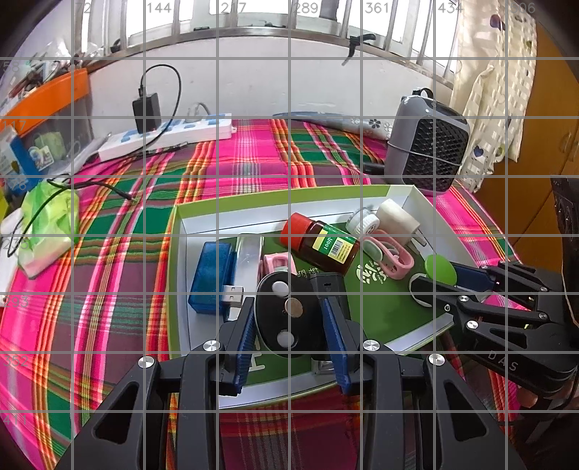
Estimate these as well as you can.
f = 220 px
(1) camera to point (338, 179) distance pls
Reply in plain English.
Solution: It's roughly 26.3 centimetres from the lens.
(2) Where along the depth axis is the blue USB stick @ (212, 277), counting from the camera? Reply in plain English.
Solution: Close to 14.1 centimetres.
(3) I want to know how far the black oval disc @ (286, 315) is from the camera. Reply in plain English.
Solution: Around 10.3 centimetres.
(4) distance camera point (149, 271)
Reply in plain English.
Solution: Roughly 15.6 centimetres.
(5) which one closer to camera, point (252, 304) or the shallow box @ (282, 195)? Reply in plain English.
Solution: Closer: point (252, 304)
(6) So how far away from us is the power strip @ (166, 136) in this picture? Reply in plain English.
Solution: That's 29.0 centimetres.
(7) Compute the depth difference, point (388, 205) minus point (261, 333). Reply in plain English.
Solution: Estimated 8.5 centimetres.
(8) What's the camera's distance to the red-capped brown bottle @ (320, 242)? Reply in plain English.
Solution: 15.4 centimetres or so.
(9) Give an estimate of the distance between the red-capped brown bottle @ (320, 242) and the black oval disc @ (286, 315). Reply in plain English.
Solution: They're about 6.6 centimetres apart.
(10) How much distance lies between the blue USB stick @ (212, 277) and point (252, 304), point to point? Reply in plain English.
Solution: The distance is about 4.8 centimetres.
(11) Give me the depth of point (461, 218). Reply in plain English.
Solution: It's roughly 25.2 centimetres from the lens.
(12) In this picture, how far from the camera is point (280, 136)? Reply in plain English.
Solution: 34.6 centimetres or so.
